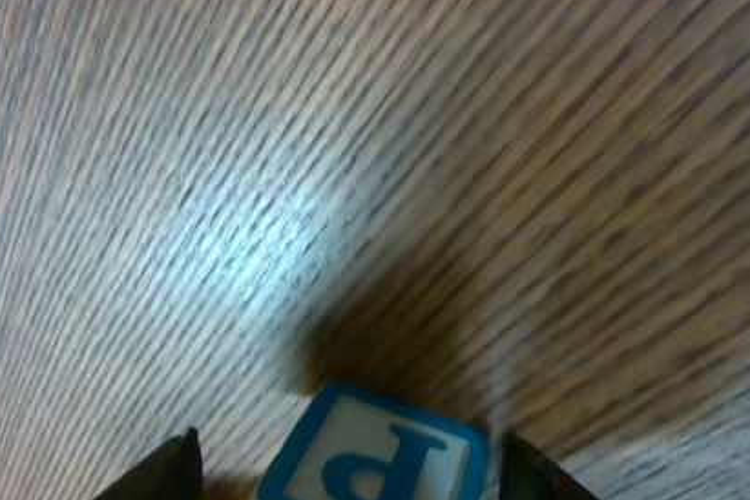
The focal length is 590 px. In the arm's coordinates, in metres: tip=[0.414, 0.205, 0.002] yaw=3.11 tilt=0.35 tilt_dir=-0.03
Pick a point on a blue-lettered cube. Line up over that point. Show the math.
Blue-lettered cube: pixel (375, 480)
Where the gripper would land: (348, 465)
Gap right in the image: about 0.007 m
Gap up in the image: about 0.006 m (measured parallel to the ground, though from here the point appears below the landing spot)
Image right, in the arm's axes = (cos(yaw), sin(yaw)) = (cos(3.11), sin(3.11)) = (-1.000, 0.032)
Image up, in the arm's axes = (-sin(yaw), cos(yaw)) = (-0.032, -1.000)
Move = gap right * image right + gap up * image up = 0.007 * (-1.000, 0.032) + 0.006 * (-0.032, -1.000) = (-0.007, -0.006) m
New position = tip + move = (0.414, 0.205) + (-0.007, -0.006) = (0.407, 0.199) m
Length of the move = sqrt((-0.007)^2 + (-0.006)^2) = 0.009 m
Lined up before the move (within 0.02 m)? 0.009 < 0.02, so yes
